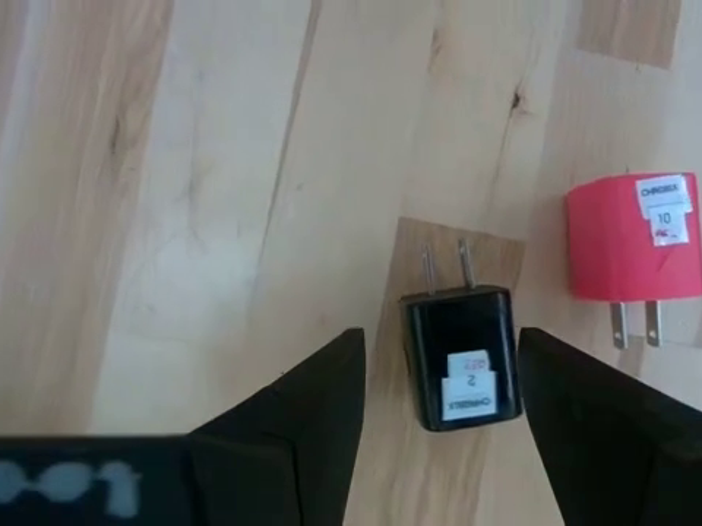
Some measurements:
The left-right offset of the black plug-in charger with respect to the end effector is 5 millimetres to the right.
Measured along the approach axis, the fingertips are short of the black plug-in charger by 26 millimetres.
